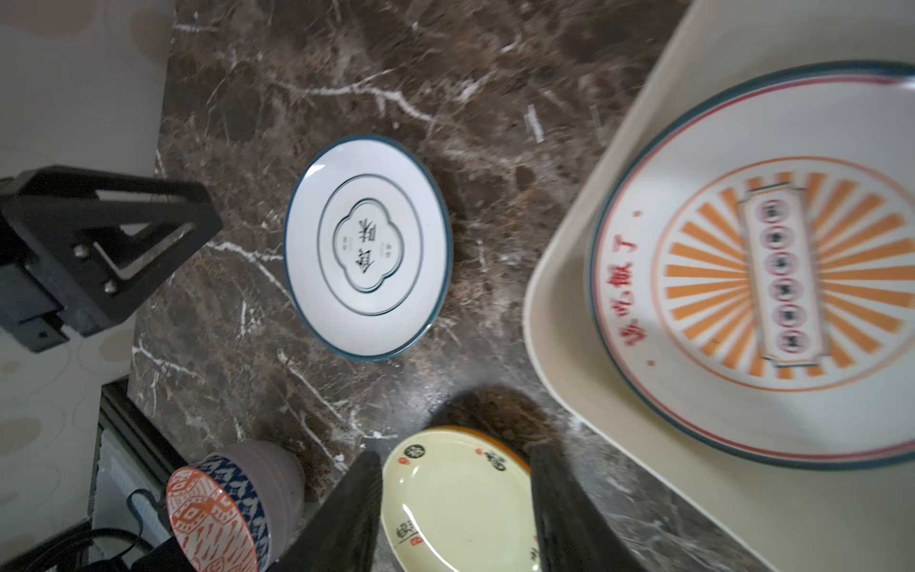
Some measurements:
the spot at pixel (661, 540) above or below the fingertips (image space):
Below.
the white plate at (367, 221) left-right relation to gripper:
Left.
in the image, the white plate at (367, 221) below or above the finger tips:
Above.
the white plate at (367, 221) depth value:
11 inches.
